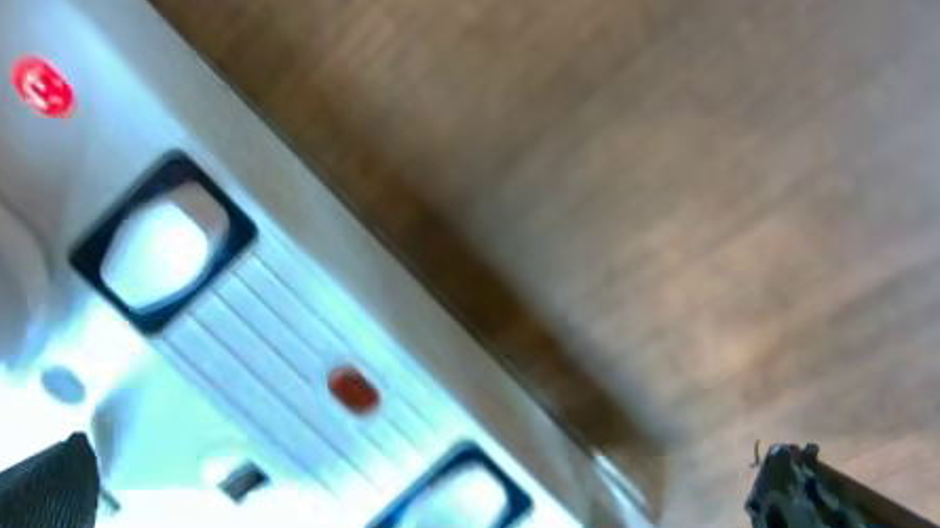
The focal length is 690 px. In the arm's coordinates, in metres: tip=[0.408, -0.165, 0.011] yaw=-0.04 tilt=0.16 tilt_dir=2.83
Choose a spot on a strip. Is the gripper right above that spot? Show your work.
Strip: pixel (201, 313)
Going straight down, the gripper lands at: (424, 477)
Offset right in the picture ≈ -0.030 m
Offset up in the picture ≈ 0.024 m
Picture right, in the arm's axes = (cos(yaw), sin(yaw)) = (cos(-0.04), sin(-0.04)) = (0.999, -0.040)
Picture up, in the arm's axes = (-sin(yaw), cos(yaw)) = (0.040, 0.999)
Move = offset right × picture right + offset up × picture up = -0.030 × (0.999, -0.040) + 0.024 × (0.040, 0.999) = (-0.029, 0.025) m
New position = tip + move = (0.408, -0.165) + (-0.029, 0.025) = (0.379, -0.140) m
Distance to move = √((-0.029)² + 0.025²) = 0.038 m
Lined up (within 0.02 m)? 0.038 ≥ 0.02, so no
